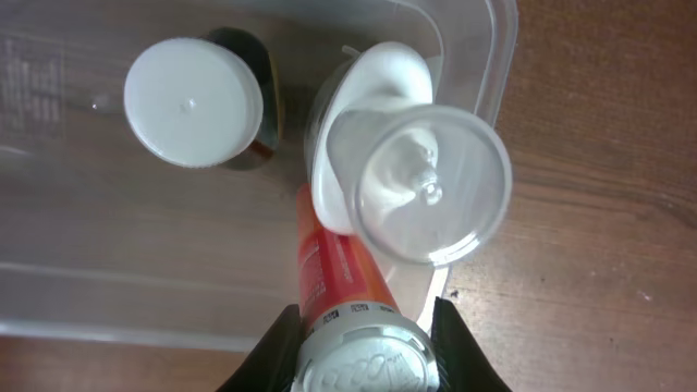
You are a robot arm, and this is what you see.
Prompt: Which one is more in the foreground, the container located at (148, 246) or the white cap located at (192, 92)?
Response: white cap

